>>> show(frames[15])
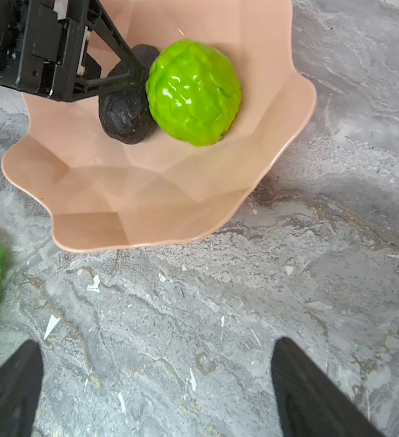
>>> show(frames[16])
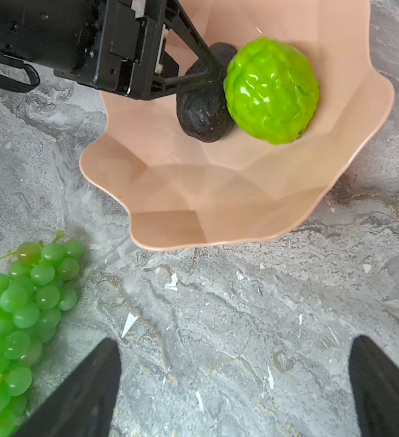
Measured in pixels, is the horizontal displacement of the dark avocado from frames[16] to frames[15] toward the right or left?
left

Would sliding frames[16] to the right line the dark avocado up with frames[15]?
no

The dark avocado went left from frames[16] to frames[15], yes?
yes

